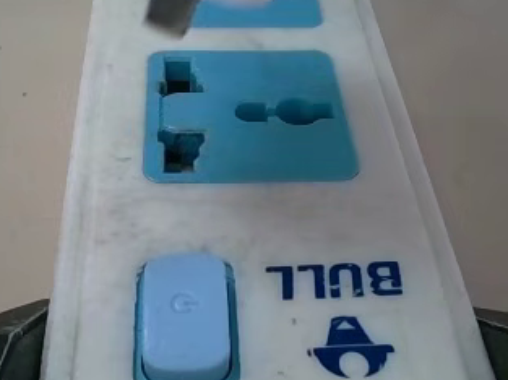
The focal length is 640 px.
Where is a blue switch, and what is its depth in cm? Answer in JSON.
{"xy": [182, 309], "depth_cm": 7.8}
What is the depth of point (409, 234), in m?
0.087
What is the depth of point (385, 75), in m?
0.112
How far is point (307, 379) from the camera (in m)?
0.075
